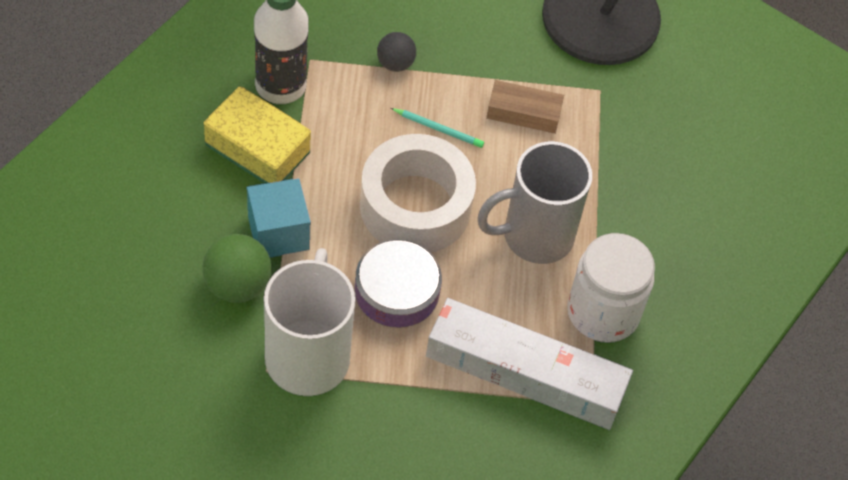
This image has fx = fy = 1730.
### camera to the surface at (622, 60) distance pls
1.89 metres.

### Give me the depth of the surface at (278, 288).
1.61 metres.

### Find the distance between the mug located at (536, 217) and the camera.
1.68 metres.

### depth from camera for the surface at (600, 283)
1.63 metres.

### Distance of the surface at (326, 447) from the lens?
1.63 metres.

